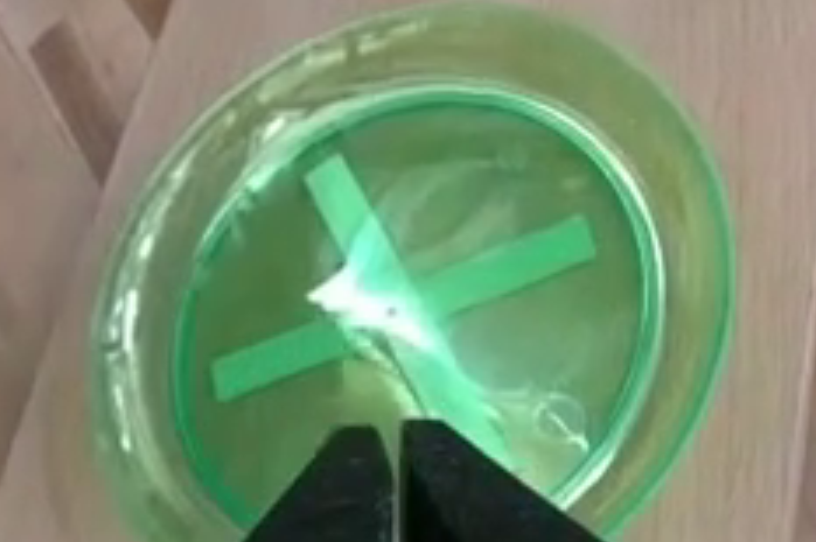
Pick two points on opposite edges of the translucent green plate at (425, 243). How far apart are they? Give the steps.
Actual span: about 15.5 cm
Edges: (95, 320), (728, 245)
Apparent span = sqrt((728 - 95)^2 + (320 - 245)^2) = 637 px
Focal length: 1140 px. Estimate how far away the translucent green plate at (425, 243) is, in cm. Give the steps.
Depth = focal length * actual span / apparent span = 1140 * 15.5 / 637 = 27.7 cm
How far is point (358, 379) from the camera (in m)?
0.271
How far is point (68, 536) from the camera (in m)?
0.289
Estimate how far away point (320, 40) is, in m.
0.310
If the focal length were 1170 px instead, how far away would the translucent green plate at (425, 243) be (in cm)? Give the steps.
Depth = focal length * actual span / apparent span = 1170 * 15.5 / 637 = 28.5 cm
